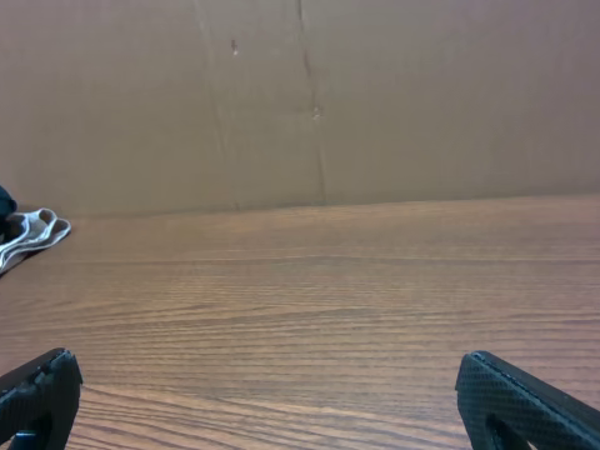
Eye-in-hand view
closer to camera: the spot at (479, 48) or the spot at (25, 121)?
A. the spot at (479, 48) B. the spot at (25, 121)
A
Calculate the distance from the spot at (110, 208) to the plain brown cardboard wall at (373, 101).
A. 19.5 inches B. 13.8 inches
A
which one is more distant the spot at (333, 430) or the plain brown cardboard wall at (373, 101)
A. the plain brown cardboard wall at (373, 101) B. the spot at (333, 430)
A
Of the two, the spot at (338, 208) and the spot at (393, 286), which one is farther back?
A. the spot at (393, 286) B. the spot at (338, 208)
B
